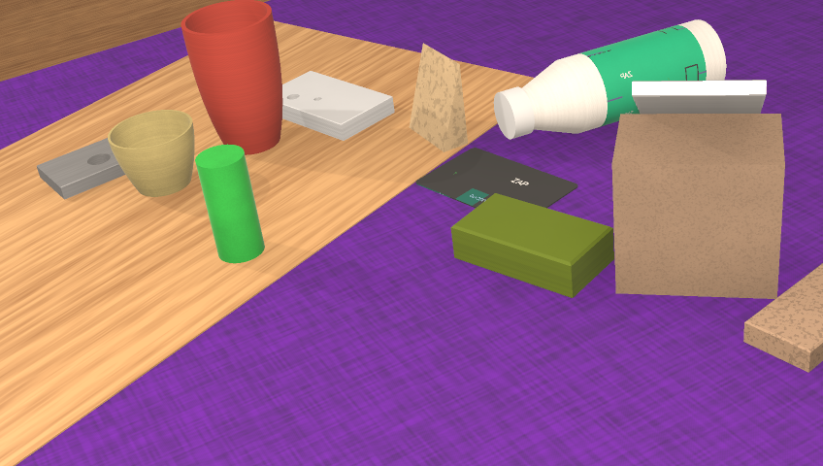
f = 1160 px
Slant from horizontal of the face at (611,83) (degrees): 61
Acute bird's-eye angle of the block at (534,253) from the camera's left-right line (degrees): 39
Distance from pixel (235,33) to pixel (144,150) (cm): 9.1
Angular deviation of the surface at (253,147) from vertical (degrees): 16
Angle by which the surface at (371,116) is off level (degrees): 90
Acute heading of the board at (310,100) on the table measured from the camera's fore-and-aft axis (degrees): 42
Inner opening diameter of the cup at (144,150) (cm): 5.0
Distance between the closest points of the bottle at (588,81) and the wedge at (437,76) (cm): 1.9
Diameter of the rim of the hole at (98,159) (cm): 1.5
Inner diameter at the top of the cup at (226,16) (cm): 5.2
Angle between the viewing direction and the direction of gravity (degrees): 58
